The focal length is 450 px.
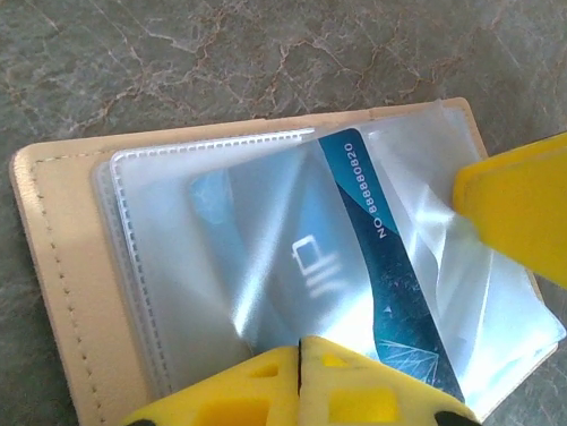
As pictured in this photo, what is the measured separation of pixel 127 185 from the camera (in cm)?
9.3

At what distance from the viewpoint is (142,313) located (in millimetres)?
90

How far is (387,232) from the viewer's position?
0.121 meters

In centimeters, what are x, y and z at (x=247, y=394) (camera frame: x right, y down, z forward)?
(-0.6, 2.9, 7.2)

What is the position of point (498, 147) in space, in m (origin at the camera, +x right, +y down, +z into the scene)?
(0.095, -0.029, 0.192)

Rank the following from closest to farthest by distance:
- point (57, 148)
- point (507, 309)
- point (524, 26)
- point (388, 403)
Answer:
point (388, 403)
point (57, 148)
point (507, 309)
point (524, 26)

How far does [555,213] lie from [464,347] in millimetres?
51

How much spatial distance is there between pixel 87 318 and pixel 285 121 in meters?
0.074

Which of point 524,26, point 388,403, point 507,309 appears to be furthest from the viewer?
point 524,26

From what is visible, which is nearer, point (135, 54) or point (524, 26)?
point (135, 54)

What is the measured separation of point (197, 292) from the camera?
0.310 feet

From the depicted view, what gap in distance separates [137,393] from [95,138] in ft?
0.176

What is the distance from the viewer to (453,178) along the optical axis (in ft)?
0.497

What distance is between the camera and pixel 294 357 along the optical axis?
0.083m

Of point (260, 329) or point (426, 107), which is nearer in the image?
point (260, 329)

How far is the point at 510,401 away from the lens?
0.493 ft

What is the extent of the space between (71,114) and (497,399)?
151mm

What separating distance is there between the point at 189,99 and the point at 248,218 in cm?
3.6

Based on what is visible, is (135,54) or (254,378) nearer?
(254,378)

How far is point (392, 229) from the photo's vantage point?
4.83 inches

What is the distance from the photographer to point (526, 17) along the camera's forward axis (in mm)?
248

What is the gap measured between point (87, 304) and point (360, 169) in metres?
0.073

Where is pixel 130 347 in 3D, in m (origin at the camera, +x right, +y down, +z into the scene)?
(-0.030, 0.026, 0.088)
